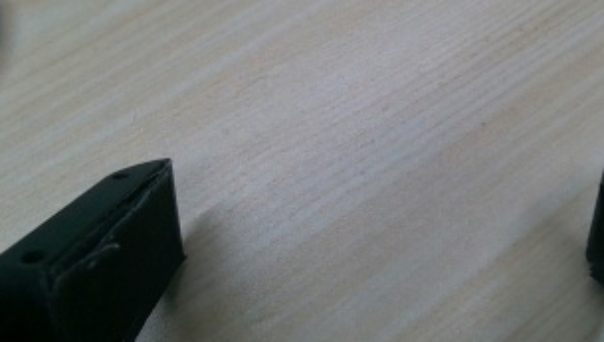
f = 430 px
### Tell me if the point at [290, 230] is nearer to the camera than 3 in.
No.

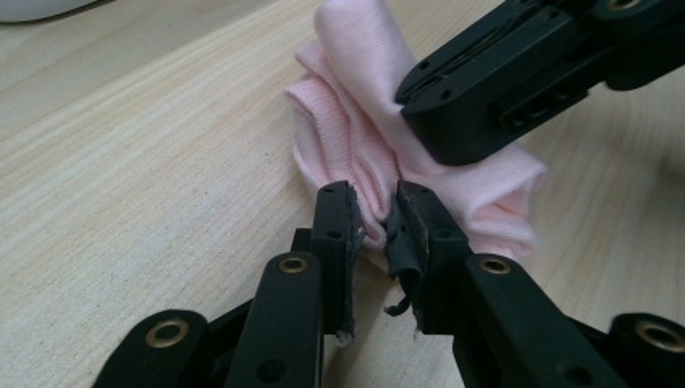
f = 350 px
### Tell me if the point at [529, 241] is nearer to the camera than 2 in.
No.

